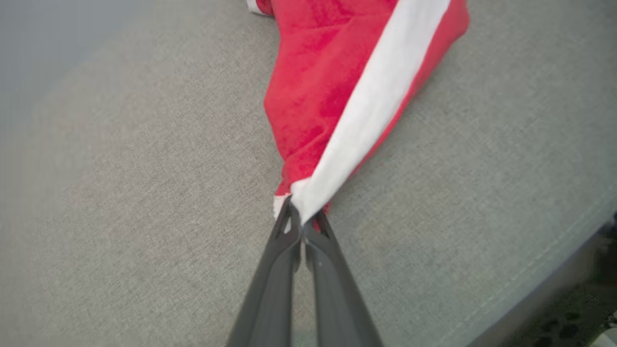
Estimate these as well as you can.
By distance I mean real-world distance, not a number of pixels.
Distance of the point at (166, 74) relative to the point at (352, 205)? Measured in 3D, the distance from the point at (352, 205) to the point at (166, 74) is 20.6 centimetres.
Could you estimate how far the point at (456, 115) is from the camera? The estimated depth of the point at (456, 115) from the camera is 14.9 centimetres.
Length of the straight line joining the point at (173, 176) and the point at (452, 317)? The distance separating the point at (173, 176) and the point at (452, 317) is roughly 20.2 centimetres.
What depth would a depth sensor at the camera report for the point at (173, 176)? The point at (173, 176) has a depth from the camera of 17.6 centimetres.
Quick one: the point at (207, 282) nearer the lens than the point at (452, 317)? No
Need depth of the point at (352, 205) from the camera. In camera coordinates, the point at (352, 205) has a depth of 14.7 centimetres.
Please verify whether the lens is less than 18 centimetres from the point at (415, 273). Yes
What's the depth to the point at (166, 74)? The estimated depth of the point at (166, 74) from the camera is 21.4 centimetres.
